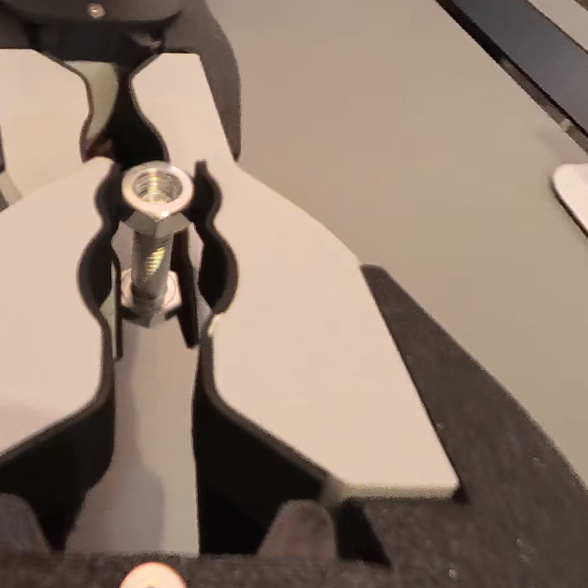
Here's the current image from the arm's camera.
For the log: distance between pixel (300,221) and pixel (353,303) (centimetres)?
2.2 cm

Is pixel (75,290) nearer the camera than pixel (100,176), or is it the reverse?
pixel (75,290)

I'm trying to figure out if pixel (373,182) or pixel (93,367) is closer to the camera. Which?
pixel (93,367)

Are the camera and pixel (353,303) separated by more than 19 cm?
no

